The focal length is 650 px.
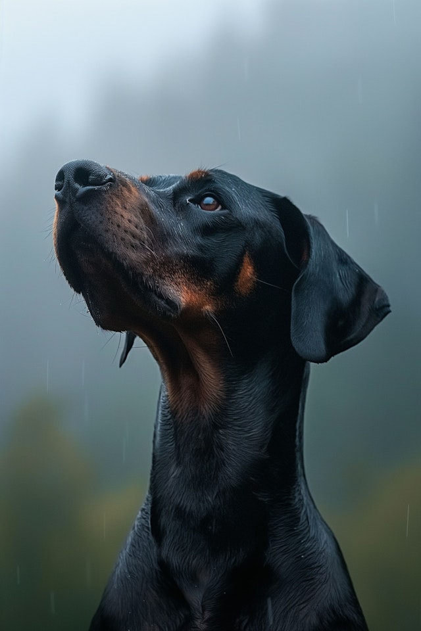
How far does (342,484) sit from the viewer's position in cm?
230

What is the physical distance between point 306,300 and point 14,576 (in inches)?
64.9

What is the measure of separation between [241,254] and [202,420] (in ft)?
1.56

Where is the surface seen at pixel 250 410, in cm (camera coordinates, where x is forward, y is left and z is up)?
(181, -11, -26)

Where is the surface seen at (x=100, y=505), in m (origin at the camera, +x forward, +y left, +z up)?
(2.45, 0.41, -0.71)

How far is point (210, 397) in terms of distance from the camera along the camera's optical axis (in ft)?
5.98

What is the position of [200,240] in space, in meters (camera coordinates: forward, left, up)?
(1.77, 0.03, 0.20)

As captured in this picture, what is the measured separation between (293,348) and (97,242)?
622 mm

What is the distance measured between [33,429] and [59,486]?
0.24m

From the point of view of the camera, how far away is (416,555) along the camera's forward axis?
89.4 inches

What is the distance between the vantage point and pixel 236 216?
6.04 feet

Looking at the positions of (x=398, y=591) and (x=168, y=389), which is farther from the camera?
(x=398, y=591)

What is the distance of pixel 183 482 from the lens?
1.77 meters

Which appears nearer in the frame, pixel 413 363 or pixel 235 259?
pixel 235 259

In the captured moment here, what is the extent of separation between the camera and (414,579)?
2275mm

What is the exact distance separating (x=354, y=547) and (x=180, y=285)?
121cm

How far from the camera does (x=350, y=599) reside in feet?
5.56

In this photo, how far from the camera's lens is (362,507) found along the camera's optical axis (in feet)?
7.52

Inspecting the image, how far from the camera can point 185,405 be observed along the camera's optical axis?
1826 millimetres

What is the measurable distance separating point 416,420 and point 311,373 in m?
0.40

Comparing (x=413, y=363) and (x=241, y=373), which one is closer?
(x=241, y=373)
